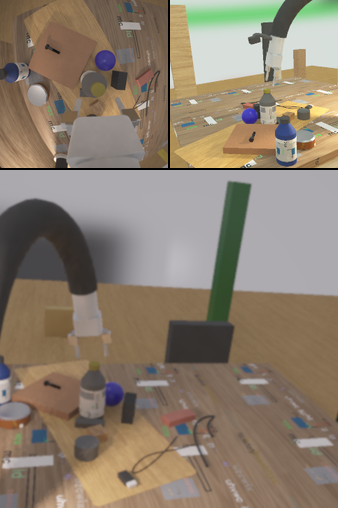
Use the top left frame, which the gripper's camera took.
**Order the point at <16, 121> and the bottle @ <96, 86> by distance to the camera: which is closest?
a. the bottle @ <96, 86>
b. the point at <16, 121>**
a. the bottle @ <96, 86>

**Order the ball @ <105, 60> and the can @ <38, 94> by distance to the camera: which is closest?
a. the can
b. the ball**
b. the ball

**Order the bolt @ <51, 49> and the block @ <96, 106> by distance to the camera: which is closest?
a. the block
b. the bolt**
b. the bolt

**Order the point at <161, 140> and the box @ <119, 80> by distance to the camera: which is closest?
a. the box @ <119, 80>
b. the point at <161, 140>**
a. the box @ <119, 80>

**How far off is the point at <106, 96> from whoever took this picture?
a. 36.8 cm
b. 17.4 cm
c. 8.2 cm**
a. 36.8 cm

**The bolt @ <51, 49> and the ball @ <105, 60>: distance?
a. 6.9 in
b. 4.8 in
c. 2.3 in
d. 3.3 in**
a. 6.9 in

